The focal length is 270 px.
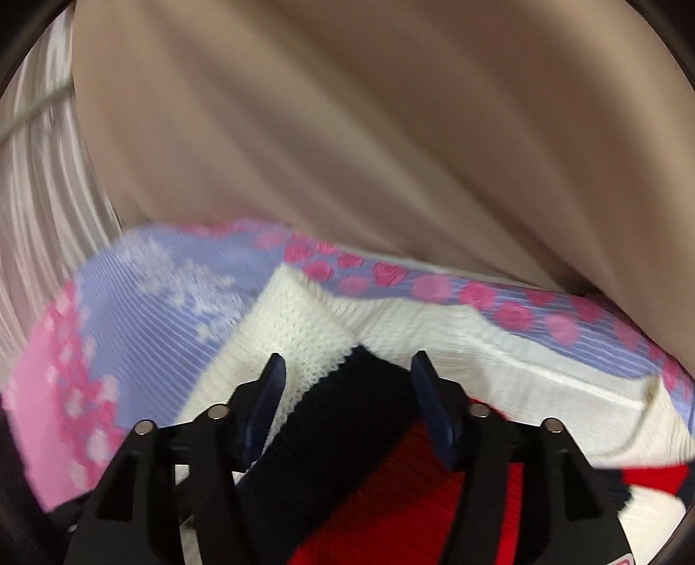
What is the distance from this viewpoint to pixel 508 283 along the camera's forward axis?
0.225 meters

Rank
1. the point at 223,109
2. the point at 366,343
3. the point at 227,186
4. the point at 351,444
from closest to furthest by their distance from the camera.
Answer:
the point at 351,444 < the point at 366,343 < the point at 223,109 < the point at 227,186

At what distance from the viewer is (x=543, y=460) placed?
0.049 meters

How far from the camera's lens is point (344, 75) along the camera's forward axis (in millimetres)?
145

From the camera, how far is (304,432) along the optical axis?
0.120 m

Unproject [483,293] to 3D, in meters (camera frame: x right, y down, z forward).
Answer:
(0.119, 0.001, 0.219)

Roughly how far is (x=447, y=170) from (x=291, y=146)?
0.145 metres

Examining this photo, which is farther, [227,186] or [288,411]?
[227,186]

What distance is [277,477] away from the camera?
106mm

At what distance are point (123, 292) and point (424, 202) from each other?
383mm

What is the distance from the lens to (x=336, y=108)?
0.554 ft

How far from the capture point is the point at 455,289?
0.749 feet

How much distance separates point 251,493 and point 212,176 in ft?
1.139

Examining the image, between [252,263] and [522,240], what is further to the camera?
[252,263]

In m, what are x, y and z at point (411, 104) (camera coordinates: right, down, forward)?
(0.042, -0.127, 0.146)

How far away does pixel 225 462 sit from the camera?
0.056 m

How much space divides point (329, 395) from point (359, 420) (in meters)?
0.020

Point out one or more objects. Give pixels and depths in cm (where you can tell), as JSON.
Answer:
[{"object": "beige curtain", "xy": [369, 152], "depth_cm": 19.2}, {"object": "sheet", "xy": [143, 296], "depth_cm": 25.4}, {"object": "sweater", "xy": [304, 330]}]
